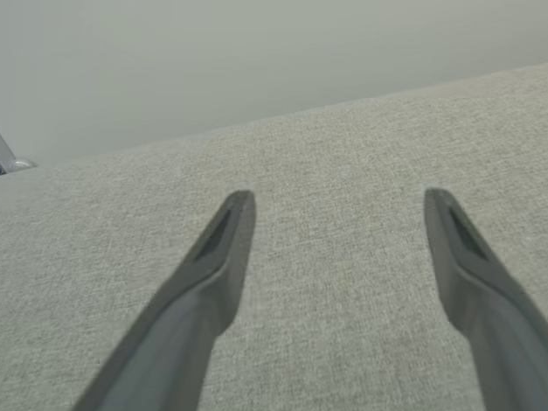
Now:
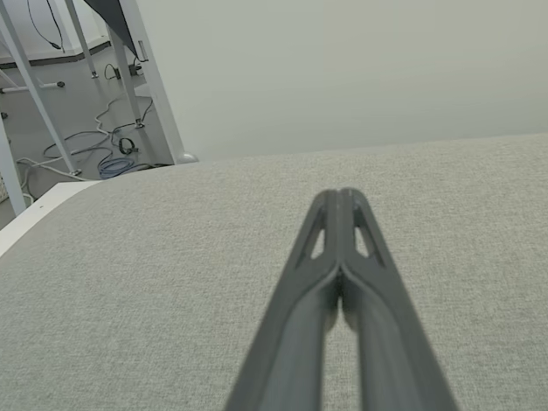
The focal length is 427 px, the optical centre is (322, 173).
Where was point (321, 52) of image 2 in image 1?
[162, 3]
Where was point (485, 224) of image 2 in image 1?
[370, 253]
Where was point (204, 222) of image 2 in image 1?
out of view
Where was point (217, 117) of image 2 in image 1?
[45, 108]
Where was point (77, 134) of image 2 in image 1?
out of view
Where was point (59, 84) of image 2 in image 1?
out of view
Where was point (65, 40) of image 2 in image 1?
out of view
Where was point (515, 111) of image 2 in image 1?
[424, 56]
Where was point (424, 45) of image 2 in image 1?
out of view
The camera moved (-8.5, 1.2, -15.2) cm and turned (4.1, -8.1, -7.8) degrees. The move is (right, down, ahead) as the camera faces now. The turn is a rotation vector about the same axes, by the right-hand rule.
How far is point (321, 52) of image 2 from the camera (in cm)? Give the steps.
Same point in image 1: (162, 3)
Lens distortion: small
With the camera's turn undone = (162, 3) rotated by (-4.1, 8.1, 7.8) degrees = (251, 28)
Parallax in x = 251 − 321 = -70 px
Pixels from centre = 251 − 322 = -71 px
Depth = (focal length × move right − pixels from centre × move ahead) / parallax = (427 × (-8.5) − (-71) × (-15.2)) / (-70) = (-3629.5 − 1079.2) / (-70) = -4708.7 / (-70) = 67.3 cm
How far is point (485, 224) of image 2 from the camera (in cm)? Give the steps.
Same point in image 1: (370, 253)
Lens distortion: small
With the camera's turn undone = (370, 253) rotated by (-4.1, 8.1, 7.8) degrees = (420, 298)
Parallax in y = 298 − 224 = 74 px
Pixels from centre = 298 − 173 = 125 px
Depth = (focal length × move down − pixels from centre × move ahead) / parallax = (427 × 1.2 − 125 × (-15.2)) / 74 = (512.4 − (-1900)) / 74 = 2412.4 / 74 = 32.6 cm
